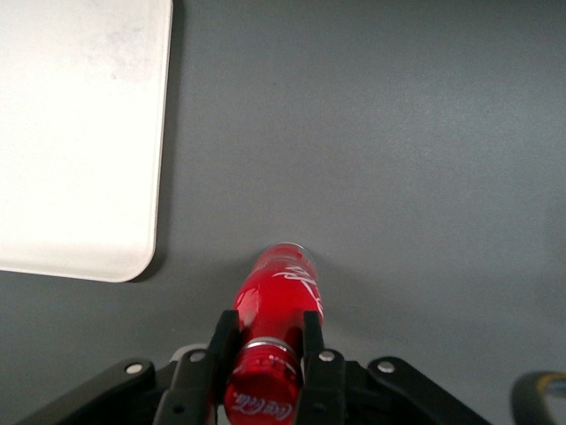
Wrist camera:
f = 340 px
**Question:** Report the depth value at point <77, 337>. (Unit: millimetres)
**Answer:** Around 307mm.

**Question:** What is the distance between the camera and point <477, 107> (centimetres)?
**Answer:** It's about 28.7cm away.

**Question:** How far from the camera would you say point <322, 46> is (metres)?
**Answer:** Around 0.287m.

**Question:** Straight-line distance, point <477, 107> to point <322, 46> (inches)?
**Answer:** That's roughly 5.6in.

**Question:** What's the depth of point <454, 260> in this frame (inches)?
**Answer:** It's 11.6in away.

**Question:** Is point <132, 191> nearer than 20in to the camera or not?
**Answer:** yes

